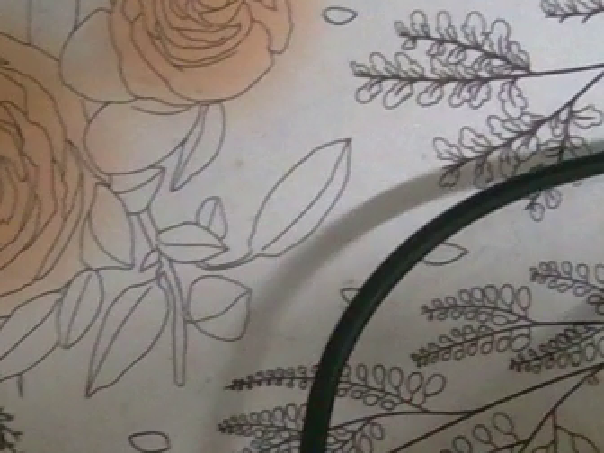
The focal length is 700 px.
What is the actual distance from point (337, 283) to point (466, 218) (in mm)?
20

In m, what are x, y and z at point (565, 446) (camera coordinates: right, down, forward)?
(0.036, 0.030, 0.098)

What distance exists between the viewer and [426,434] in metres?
0.10

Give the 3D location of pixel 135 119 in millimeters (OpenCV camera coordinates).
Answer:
(-24, -15, 98)

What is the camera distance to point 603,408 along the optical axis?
3.90 inches

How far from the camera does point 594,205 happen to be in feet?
0.33

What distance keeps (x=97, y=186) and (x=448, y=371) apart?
5.5 cm

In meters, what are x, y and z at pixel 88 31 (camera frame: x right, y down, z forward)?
(-0.031, -0.028, 0.099)

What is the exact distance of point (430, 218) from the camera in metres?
0.10

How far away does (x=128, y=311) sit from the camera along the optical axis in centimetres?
9.6

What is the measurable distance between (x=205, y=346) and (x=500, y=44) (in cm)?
6.0

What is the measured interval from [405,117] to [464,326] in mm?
30

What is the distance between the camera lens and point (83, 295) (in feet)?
0.31

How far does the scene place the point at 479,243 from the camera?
3.93 inches

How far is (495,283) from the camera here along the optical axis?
0.10 m

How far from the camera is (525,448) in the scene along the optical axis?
0.321ft

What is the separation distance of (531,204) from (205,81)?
0.05m
